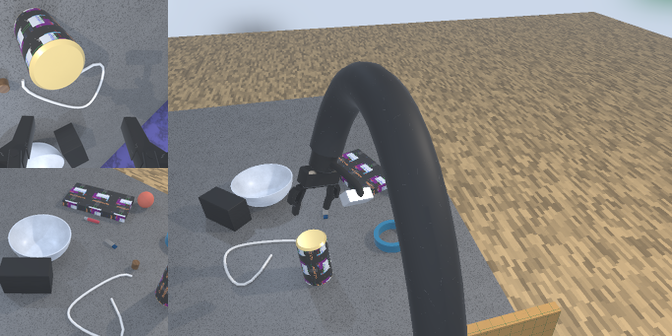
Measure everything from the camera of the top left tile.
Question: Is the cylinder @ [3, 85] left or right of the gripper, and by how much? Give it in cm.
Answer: 11.9 cm left

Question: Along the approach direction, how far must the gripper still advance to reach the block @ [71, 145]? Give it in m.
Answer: ~0.163 m

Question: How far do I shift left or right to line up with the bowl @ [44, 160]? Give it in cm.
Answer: 7.4 cm left

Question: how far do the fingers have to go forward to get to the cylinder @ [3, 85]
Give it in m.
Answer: ~0.145 m

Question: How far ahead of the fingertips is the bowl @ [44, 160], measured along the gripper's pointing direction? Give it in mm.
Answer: ~186 mm

